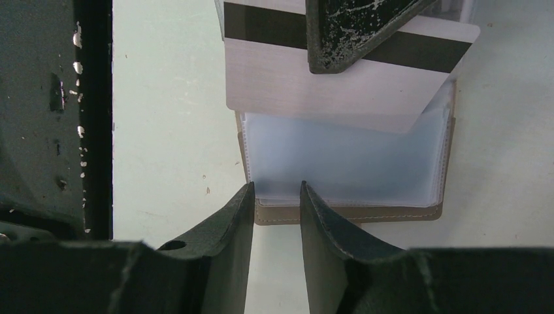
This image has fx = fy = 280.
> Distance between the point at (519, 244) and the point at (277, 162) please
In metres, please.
~0.154 m
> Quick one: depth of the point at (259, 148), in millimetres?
~145 mm
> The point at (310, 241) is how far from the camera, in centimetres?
~10.1 cm
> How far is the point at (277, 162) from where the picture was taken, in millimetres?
~147 mm
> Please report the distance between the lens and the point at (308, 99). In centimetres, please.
~12.0 cm
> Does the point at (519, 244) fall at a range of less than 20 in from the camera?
yep
